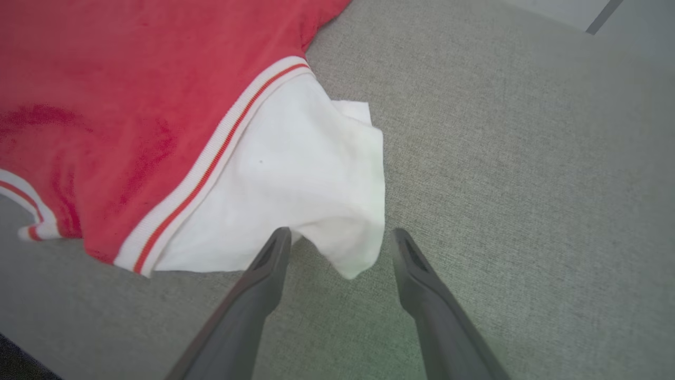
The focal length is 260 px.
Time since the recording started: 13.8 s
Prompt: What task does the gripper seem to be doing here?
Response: Handling or folding cloth

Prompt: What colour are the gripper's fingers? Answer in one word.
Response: Grey

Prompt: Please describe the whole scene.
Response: A red piece of fabric with striped edging lies on a grey textured surface, with some white fabric next to it. Two dark gripper fingers reach in from the bottom of the view, on either side of a corner of the white fabric.

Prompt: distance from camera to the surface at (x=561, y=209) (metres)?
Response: 0.156 meters

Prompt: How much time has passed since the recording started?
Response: 13.8 seconds

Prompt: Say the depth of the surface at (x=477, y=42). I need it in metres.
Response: 0.224 meters

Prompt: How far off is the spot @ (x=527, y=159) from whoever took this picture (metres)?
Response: 0.169 meters

